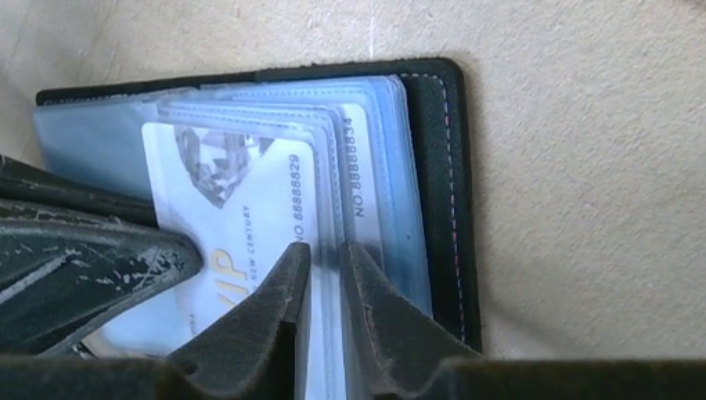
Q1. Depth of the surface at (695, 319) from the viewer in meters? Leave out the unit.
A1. 0.123

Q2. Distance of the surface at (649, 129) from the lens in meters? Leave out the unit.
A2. 0.115

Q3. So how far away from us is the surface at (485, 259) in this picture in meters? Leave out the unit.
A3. 0.144

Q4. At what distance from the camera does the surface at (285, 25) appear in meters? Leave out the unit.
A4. 0.151

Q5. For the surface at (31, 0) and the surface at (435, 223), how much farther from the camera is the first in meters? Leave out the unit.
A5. 0.063

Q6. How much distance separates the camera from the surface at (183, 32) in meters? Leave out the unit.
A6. 0.171

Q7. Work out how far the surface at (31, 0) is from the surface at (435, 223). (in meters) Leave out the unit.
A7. 0.164

